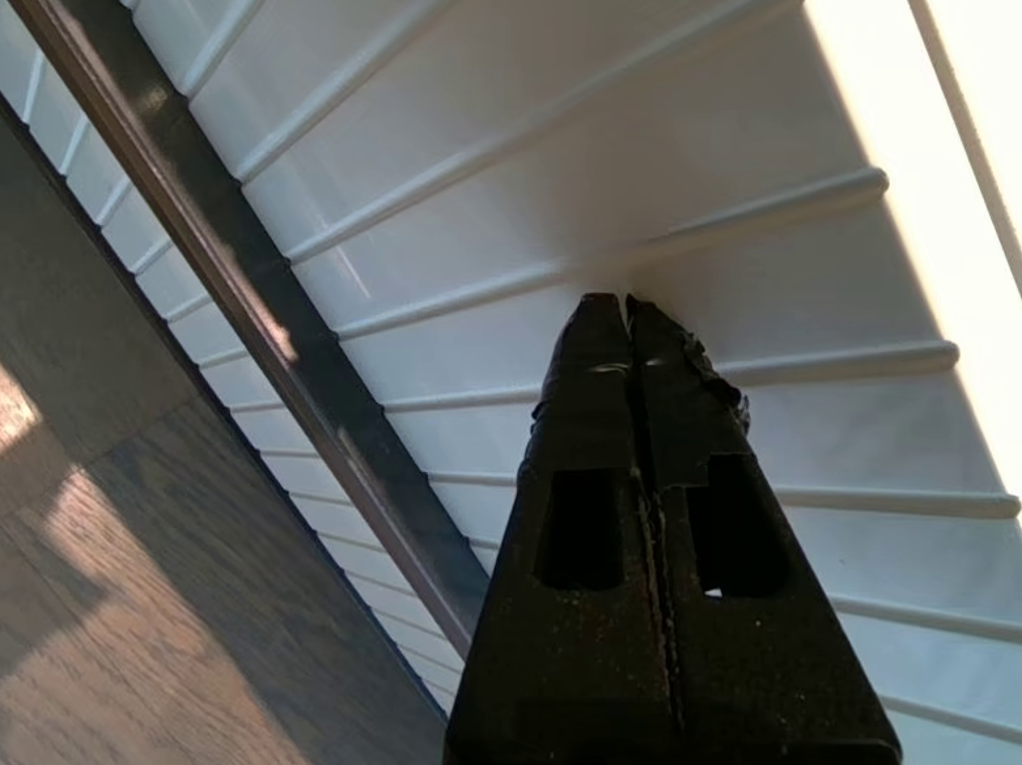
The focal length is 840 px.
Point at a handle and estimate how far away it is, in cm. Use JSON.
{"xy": [230, 255], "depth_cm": 19.7}
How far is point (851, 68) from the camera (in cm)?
8.6
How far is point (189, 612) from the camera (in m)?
0.435
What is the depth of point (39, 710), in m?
0.394
